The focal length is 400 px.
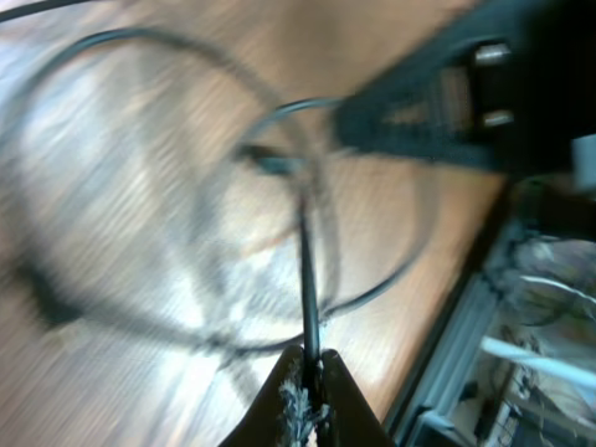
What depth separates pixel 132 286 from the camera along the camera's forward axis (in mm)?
214

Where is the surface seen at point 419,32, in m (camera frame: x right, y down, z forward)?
(0.096, -0.151, 0.313)

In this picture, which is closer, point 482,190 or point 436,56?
point 436,56

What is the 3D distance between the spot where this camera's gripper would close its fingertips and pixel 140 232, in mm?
148

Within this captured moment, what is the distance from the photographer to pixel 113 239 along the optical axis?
206mm

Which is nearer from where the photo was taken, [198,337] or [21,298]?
[21,298]

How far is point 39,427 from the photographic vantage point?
0.197m

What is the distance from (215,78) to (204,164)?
4.8 cm

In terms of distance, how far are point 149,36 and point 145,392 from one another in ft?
0.617

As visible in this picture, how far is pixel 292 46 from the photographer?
0.826 ft

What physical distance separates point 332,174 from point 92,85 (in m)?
0.152

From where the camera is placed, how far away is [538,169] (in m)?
0.136

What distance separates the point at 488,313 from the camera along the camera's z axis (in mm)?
381

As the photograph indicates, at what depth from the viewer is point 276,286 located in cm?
26.5

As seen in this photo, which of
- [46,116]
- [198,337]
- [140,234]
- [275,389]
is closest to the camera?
[275,389]

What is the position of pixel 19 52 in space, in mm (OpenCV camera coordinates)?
(-119, -73, 177)

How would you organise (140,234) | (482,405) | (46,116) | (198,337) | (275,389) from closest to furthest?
(275,389) < (46,116) < (140,234) < (198,337) < (482,405)

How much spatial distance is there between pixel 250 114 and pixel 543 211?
0.284m

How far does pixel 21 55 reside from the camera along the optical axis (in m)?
0.177

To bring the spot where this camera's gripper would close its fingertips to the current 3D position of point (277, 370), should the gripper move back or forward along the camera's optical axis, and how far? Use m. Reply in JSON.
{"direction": "back", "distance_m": 0.017}

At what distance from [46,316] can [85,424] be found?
0.061m

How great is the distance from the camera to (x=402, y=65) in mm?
143

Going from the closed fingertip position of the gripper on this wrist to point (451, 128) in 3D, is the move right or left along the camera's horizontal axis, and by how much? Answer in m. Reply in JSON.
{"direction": "right", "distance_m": 0.053}

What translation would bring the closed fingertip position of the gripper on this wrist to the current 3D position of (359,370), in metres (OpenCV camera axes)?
(0.046, 0.083, 0.223)

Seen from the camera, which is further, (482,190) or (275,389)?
(482,190)

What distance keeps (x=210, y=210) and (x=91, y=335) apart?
0.288ft

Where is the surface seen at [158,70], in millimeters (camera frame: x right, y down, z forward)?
(-71, -79, 209)
